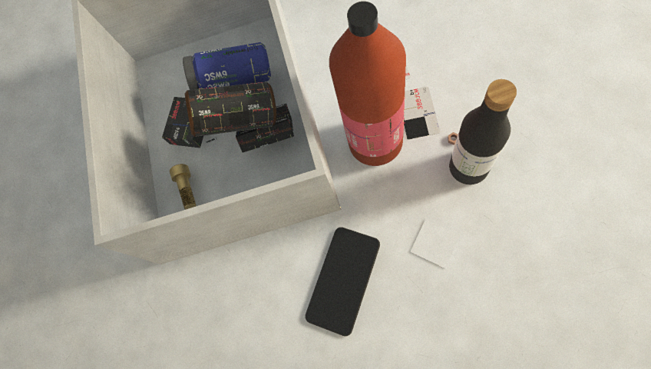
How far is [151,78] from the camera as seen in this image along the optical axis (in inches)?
32.97

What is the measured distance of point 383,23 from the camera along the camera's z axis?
805mm

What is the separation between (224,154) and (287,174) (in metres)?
0.117

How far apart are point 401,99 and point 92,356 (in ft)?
1.952

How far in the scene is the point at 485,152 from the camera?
1.872ft

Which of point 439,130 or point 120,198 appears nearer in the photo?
point 120,198

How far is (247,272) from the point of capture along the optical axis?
702mm

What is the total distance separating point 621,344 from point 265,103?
0.577m

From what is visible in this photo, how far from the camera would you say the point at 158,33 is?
2.641 ft

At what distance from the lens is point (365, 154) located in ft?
2.245

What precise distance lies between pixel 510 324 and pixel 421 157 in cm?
27.2

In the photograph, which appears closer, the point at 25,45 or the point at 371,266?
the point at 371,266

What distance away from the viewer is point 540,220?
0.663 m

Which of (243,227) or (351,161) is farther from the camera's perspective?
(351,161)

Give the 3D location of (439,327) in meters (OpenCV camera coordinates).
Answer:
(0.159, 0.200, 0.638)

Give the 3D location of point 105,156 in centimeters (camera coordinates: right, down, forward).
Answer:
(-30.8, -3.9, 63.9)

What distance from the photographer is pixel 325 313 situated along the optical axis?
659mm
